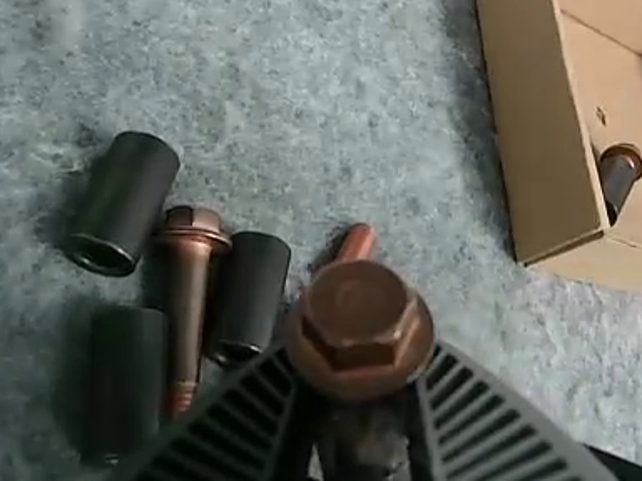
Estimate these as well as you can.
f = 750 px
A gripper closing on the copper-coloured metal bolt at <363, 331> needs an opening of about 0.019 m.
In this image, the depth of the copper-coloured metal bolt at <363, 331> is roughly 0.102 m.
Of the copper bolt at <191, 234> and the cardboard box at <601, 59>, the camera is closer to the copper bolt.
